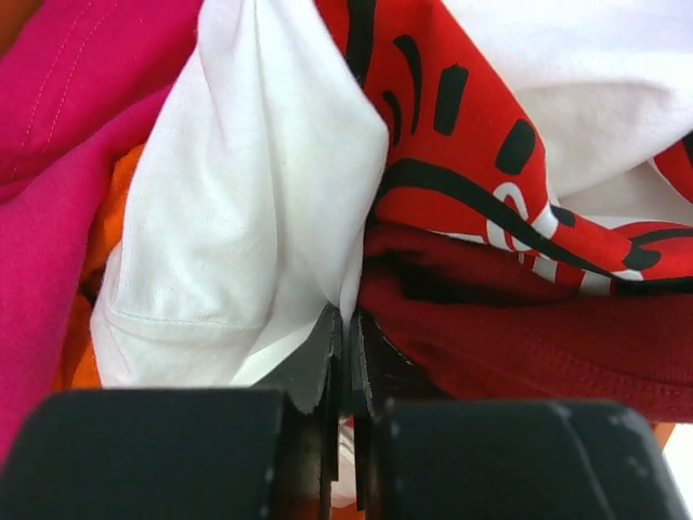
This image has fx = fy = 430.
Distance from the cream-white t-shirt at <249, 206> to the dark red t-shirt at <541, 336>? 86 mm
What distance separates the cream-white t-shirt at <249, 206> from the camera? 114 mm
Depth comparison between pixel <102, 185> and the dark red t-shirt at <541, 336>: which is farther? pixel <102, 185>
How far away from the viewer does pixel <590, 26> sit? 107 mm
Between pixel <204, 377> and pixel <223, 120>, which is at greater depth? pixel <204, 377>
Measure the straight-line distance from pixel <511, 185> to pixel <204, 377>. 108 mm
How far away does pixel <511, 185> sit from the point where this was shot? 96 mm
